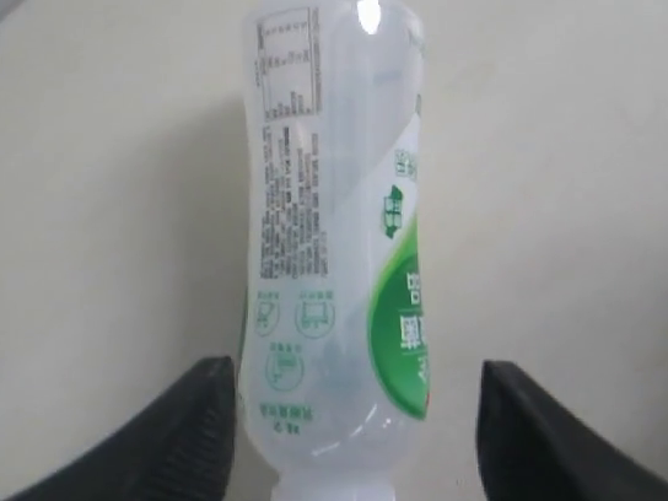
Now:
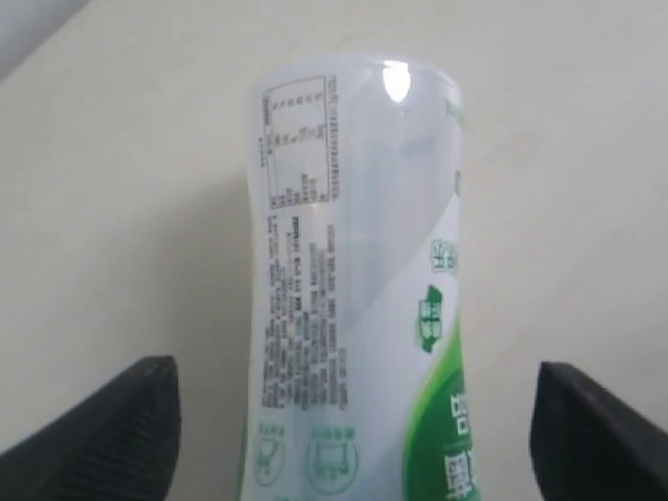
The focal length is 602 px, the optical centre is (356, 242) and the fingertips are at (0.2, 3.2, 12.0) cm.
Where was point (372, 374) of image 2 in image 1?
[346, 252]
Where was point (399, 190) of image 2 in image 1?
[370, 107]
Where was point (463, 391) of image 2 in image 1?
[417, 272]
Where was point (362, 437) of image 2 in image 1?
[338, 297]
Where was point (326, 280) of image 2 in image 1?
[310, 178]
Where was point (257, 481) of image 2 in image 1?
[257, 333]
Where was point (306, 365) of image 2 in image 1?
[295, 244]
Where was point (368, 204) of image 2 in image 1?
[345, 117]
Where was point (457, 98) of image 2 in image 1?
[419, 29]
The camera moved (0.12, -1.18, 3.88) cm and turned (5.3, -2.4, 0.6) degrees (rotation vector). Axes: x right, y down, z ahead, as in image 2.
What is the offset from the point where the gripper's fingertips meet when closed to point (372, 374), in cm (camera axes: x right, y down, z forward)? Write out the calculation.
Same point in image 1: (346, 252)
Lens distortion: small
Without the rotation = (346, 252) rotated by (-5.3, 2.4, -0.6) degrees = (372, 308)
Disparity in y = 308 - 374 = -66 px
Pixels from centre = 308 - 242 = 66 px
Depth = (focal length × move down - pixels from centre × move ahead) / disparity = (602 × (-1.18) - 66 × 3.88) / (-66) = (-710.36 - 256.08) / (-66) = -966.44 / (-66) = 14.6 cm
Right of the camera = (x - centre x) × depth / focal length = (372 - 356) × 14.6 / 602 = 0.4 cm
Down from the camera = (y - centre y) × depth / focal length = (374 - 242) × 14.6 / 602 = 3.2 cm
Offset = (right, down, depth) - fingertips = (0.4, 3.2, 14.6) - (0.2, 3.2, 12.0) = (0.2, 0.0, 2.6) cm
Is that point where the fingertips would close? no
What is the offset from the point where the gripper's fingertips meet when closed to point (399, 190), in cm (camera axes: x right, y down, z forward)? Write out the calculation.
Same point in image 1: (370, 107)
Lens distortion: small
Without the rotation = (370, 107) rotated by (-5.3, 2.4, -0.6) degrees = (394, 164)
Disparity in y = 164 - 190 = -26 px
Pixels from centre = 164 - 242 = -78 px
Depth = (focal length × move down - pixels from centre × move ahead) / disparity = (602 × (-1.18) - (-78) × 3.88) / (-26) = (-710.36 - (-302.64)) / (-26) = -407.72 / (-26) = 15.7 cm
Right of the camera = (x - centre x) × depth / focal length = (399 - 356) × 15.7 / 602 = 1.1 cm
Down from the camera = (y - centre y) × depth / focal length = (190 - 242) × 15.7 / 602 = -1.4 cm
Offset = (right, down, depth) - fingertips = (1.1, -1.4, 15.7) - (0.2, 3.2, 12.0) = (0.9, -4.6, 3.7) cm
Is that point where the fingertips would close? no
